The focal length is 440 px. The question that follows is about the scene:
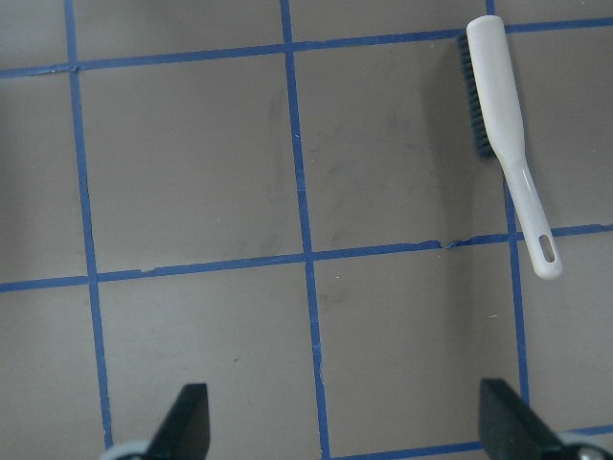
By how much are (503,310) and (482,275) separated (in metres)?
0.05

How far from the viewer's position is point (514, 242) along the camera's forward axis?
517 millimetres

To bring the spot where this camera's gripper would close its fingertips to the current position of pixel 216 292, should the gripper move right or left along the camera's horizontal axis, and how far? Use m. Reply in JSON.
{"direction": "left", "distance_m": 0.120}

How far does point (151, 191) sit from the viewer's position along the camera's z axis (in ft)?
1.65

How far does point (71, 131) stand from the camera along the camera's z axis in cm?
50.0

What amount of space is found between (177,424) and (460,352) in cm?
46.0

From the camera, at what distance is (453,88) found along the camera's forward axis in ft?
1.68

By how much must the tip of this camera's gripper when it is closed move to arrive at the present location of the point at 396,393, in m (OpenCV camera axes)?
(0.087, 0.134, 0.356)

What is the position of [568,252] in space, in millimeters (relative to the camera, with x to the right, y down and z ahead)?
(301, 30, 519)

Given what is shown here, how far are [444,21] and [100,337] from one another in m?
0.54

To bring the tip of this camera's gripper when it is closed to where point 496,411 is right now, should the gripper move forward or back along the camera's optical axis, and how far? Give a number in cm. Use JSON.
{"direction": "back", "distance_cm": 2.6}

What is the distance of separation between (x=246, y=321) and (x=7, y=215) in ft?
0.97

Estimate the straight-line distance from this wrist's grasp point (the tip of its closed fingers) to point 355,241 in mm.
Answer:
357

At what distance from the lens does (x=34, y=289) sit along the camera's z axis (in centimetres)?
50.1

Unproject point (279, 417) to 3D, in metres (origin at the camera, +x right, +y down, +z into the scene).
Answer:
(-0.038, 0.220, 0.512)

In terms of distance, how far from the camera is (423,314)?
0.52m

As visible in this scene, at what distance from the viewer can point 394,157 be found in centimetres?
51.1

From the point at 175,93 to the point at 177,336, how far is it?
0.911 feet

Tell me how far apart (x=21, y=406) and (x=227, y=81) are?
440 mm

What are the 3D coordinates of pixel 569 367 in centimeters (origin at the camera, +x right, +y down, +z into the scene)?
(30.4, 16.6, 52.1)

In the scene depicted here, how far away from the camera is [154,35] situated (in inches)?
19.73

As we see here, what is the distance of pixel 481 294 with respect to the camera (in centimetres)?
51.7
